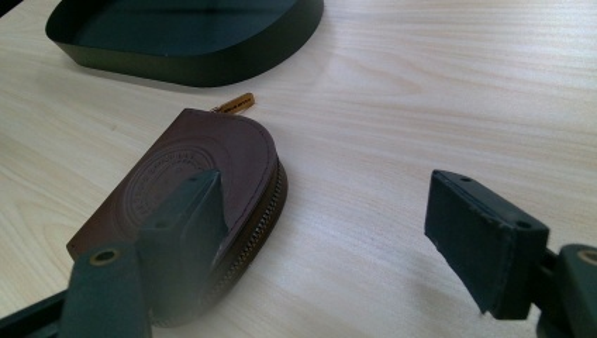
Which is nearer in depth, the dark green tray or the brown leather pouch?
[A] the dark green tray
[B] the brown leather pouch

[B]

